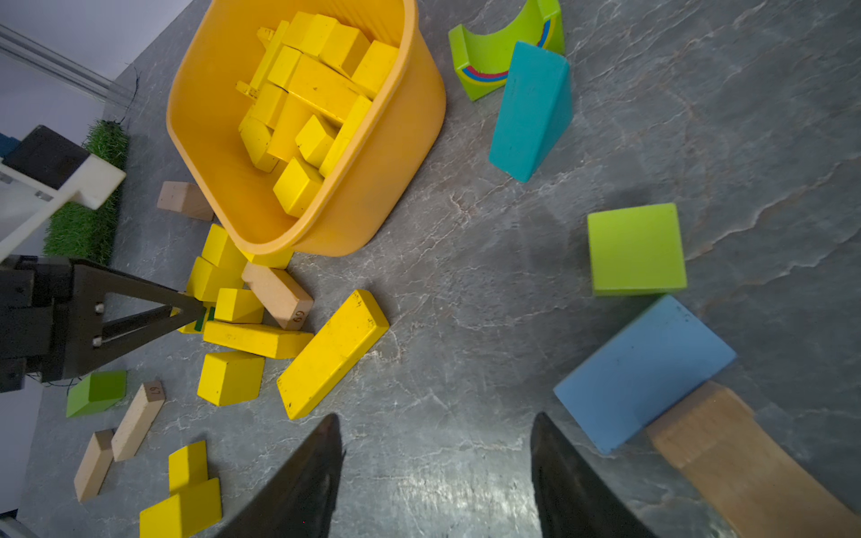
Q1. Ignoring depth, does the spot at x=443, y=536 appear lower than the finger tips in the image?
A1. yes

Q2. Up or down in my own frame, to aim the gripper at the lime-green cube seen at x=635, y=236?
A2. up

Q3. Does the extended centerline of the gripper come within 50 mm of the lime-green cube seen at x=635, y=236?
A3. no

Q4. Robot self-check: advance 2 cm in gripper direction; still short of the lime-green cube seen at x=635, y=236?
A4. yes

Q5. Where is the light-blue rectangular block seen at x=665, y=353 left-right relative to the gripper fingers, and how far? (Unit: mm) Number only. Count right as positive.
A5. 89

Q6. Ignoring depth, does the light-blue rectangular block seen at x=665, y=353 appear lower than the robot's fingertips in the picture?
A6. no

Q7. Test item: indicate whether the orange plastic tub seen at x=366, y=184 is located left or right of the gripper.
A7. left

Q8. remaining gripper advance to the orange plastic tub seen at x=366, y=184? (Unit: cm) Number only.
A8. 10.5

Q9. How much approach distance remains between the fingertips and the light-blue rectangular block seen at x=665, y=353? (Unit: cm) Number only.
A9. 2.8

